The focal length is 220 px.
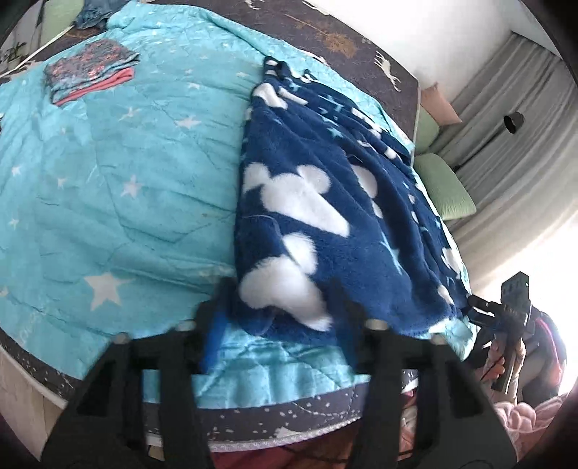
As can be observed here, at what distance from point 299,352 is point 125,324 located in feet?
0.31

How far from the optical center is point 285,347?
0.11 m

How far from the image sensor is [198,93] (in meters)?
0.23

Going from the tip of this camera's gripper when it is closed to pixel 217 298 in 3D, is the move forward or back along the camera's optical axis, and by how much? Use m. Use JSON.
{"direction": "back", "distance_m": 0.037}

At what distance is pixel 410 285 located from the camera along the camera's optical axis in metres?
0.17

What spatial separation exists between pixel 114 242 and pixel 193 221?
2.03 inches

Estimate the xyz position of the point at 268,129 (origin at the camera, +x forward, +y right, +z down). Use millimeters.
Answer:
(178, -11, -84)

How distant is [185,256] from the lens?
0.11 m

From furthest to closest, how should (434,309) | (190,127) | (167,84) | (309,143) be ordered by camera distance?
(167,84)
(309,143)
(190,127)
(434,309)

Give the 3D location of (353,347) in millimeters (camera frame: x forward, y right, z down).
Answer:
(68, 26, 43)

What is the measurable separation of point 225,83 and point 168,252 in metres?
0.28

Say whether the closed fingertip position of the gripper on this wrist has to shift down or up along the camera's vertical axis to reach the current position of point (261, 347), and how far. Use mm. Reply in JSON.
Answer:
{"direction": "down", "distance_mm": 30}

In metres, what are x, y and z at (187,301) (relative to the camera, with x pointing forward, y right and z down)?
(0.102, -0.048, 0.038)

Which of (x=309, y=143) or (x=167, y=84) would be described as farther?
(x=167, y=84)

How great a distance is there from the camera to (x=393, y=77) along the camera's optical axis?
99.3 centimetres

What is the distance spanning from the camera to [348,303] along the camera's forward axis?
0.297ft

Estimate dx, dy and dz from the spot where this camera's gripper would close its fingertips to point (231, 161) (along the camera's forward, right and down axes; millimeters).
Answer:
(41, -40, -88)

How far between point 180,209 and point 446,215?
1263 mm

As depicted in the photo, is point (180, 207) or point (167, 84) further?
point (167, 84)

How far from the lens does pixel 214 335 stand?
75 millimetres

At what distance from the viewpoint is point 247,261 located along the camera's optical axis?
0.342 feet

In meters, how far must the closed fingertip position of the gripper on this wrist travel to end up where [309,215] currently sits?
0.04

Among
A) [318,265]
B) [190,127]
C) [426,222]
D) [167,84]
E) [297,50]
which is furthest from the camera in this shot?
[297,50]

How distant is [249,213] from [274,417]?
0.12 metres

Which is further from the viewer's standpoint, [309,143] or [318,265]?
[309,143]

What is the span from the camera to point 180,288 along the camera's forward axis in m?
0.10

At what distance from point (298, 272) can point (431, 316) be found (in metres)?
0.14
